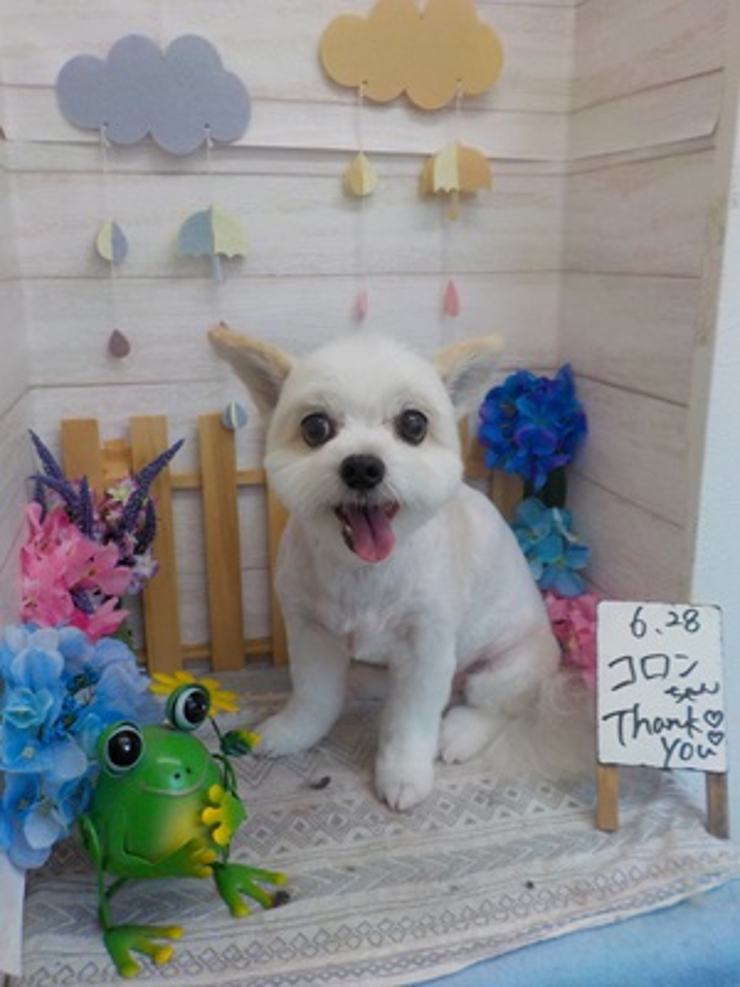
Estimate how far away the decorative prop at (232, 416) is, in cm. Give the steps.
Opposite edges: (233, 401), (233, 432)
True size ≈ 3.1 cm
Apparent size = 432 − 401 = 31 px
Focal length ≈ 850 px
Distance = focal length × true size / apparent size = 850 × 3.1 / 31 = 85.0 cm
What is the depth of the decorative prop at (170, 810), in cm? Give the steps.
Opposite edges: (197, 682), (124, 977)
True size ≈ 20.8 cm
Apparent size = √((197 − 124)² + (977 − 682)²) = 304 px
Distance = focal length × true size / apparent size = 850 × 20.8 / 304 = 58.2 cm
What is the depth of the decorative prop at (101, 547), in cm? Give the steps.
Opposite edges: (35, 433), (35, 625)
True size ≈ 16.4 cm
Apparent size = 625 − 433 = 192 px
Distance = focal length × true size / apparent size = 850 × 16.4 / 192 = 72.6 cm
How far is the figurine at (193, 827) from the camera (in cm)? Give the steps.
Opposite edges: (199, 683), (123, 976)
True size ≈ 20.8 cm
Apparent size = √((199 − 123)² + (976 − 683)²) = 303 px
Distance = focal length × true size / apparent size = 850 × 20.8 / 303 = 58.3 cm
